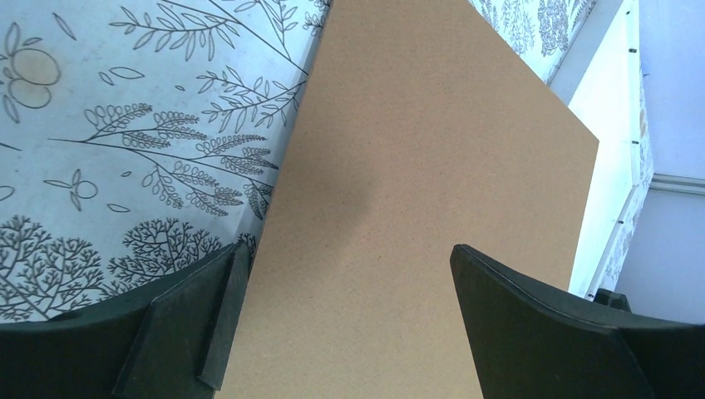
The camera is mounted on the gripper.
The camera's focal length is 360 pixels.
Prompt: What's the length of the vector from the white strip near (614, 125) to point (146, 100)?
Response: About 20 in.

Prompt: Looking from the camera, how much further away is the white strip near (614, 125) than point (450, 81)?
Response: About 9 in.

Prompt: Point (251, 338) nearer to the lens than point (15, 247)?
Response: No.

Prompt: the depth at point (146, 100)?
Response: About 5 in.

